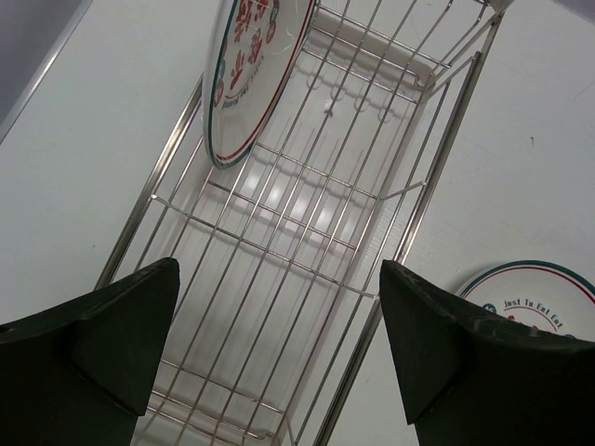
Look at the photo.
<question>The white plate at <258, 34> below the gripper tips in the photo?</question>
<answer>No.</answer>
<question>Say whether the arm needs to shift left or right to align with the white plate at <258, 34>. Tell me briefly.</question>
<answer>Left!</answer>
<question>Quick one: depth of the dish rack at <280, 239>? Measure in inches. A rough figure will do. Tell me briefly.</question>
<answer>Somewhere near 15 inches.</answer>
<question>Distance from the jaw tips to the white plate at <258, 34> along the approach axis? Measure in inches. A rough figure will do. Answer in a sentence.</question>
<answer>It's 8 inches.</answer>
